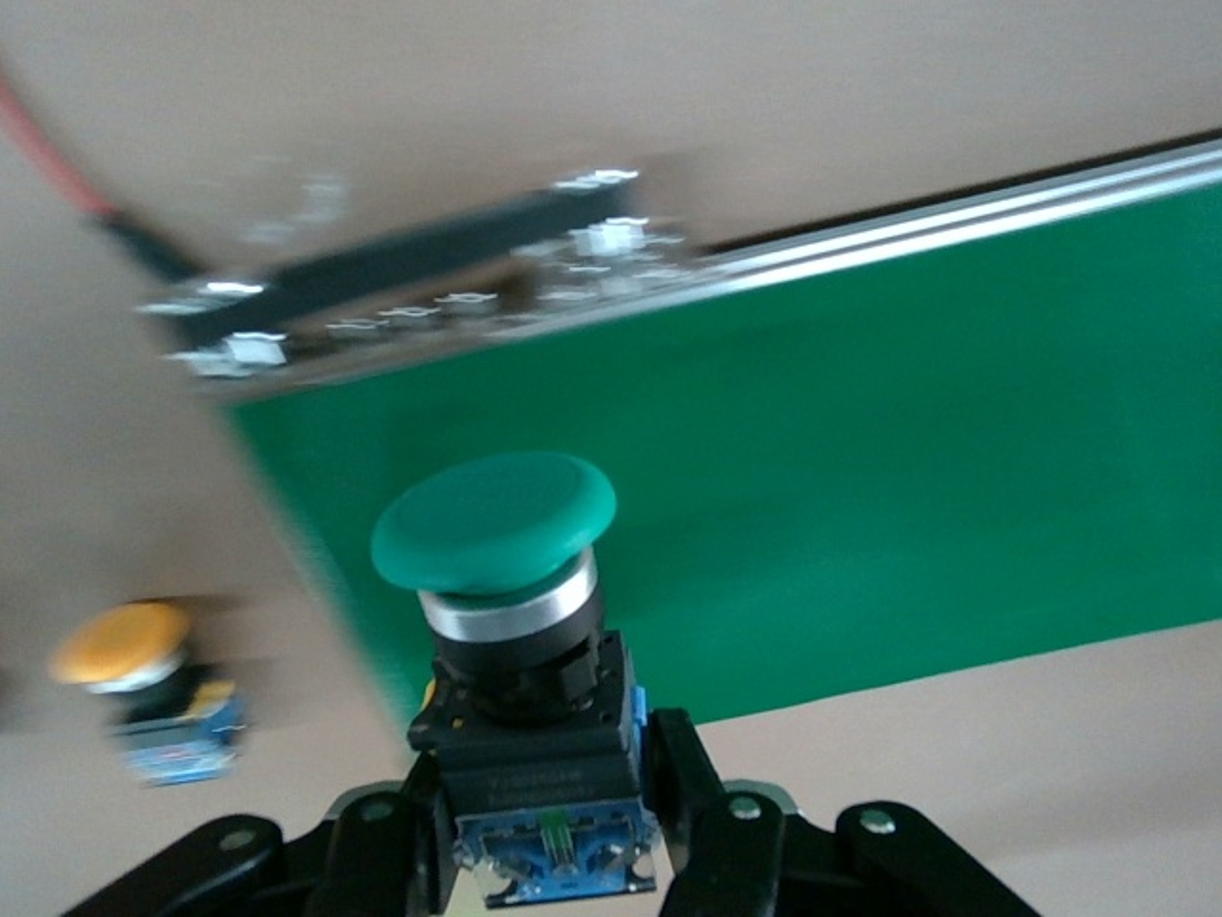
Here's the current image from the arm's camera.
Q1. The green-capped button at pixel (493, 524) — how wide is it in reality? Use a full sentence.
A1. The green-capped button at pixel (493, 524) measures 39 millimetres across.

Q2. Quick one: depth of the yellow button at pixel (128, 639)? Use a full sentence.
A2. Looking through the camera, the yellow button at pixel (128, 639) is about 287 millimetres away.

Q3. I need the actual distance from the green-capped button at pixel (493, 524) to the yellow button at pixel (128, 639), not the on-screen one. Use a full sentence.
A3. Measured point to point, the green-capped button at pixel (493, 524) and the yellow button at pixel (128, 639) are 249 millimetres apart.

